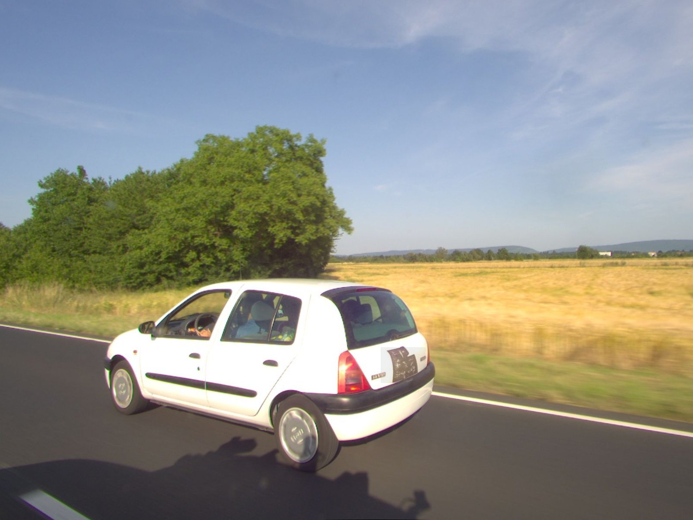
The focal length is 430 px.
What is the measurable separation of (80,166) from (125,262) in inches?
725

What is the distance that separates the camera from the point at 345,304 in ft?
10.4

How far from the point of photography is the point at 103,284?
2862 centimetres

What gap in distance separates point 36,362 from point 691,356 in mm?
10927

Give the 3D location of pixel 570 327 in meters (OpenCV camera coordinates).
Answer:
(4.65, 1.34, 8.51)

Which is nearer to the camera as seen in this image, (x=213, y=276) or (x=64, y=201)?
(x=213, y=276)

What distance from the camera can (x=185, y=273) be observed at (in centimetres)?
3059

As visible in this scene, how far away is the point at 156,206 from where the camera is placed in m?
31.3

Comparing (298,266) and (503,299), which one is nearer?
(503,299)

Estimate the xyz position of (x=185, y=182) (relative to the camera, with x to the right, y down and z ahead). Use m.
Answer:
(-11.35, -5.27, 31.06)

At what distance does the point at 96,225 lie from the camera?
33334mm

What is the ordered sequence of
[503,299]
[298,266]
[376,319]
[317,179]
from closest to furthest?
[376,319]
[503,299]
[317,179]
[298,266]

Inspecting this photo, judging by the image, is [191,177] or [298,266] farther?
[298,266]

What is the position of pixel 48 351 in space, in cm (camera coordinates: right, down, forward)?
(-567, 169, 849)

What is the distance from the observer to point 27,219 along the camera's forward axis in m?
39.9

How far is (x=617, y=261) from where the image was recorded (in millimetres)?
65342

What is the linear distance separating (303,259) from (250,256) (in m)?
4.74

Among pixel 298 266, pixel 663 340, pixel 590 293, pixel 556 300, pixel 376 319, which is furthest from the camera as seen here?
pixel 298 266

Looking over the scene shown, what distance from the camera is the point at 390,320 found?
296 centimetres

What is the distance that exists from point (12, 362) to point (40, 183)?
40.1m

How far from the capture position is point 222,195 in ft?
86.0

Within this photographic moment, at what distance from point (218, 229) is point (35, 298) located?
13155mm

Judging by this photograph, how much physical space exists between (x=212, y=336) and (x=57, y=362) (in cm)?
512
